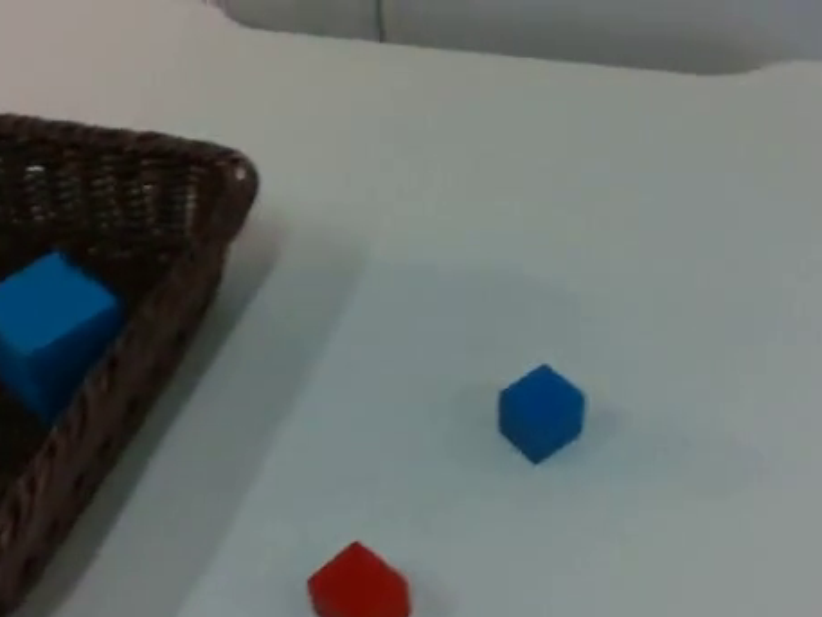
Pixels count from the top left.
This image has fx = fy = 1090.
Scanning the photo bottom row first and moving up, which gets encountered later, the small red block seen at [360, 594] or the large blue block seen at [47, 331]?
The large blue block.

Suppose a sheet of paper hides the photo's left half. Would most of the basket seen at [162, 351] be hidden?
Yes.

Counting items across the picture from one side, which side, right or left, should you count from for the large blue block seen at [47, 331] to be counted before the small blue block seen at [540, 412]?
Left.

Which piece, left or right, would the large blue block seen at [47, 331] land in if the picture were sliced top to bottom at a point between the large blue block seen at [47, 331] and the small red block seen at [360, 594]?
Left.

